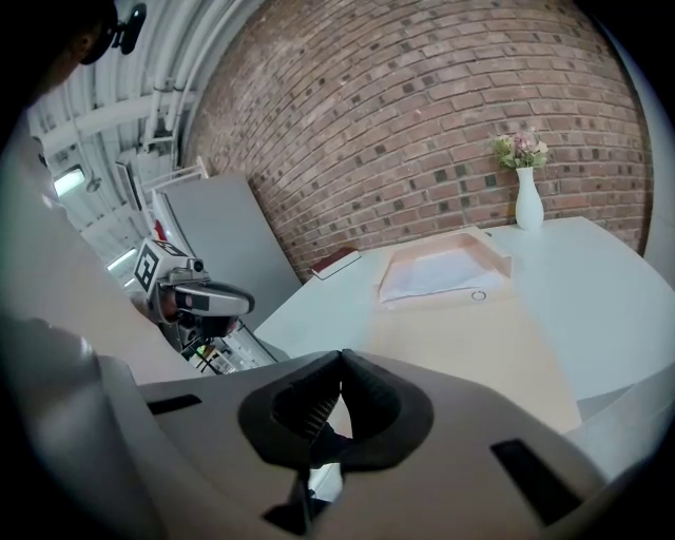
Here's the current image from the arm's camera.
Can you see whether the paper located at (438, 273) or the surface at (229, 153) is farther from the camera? surface at (229, 153)
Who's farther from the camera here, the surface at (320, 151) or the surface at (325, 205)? surface at (325, 205)
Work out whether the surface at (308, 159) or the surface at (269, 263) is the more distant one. surface at (269, 263)
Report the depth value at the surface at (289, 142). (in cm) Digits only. 72.6
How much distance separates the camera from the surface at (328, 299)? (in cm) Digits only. 59.3
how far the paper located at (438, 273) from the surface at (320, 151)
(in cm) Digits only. 77.6
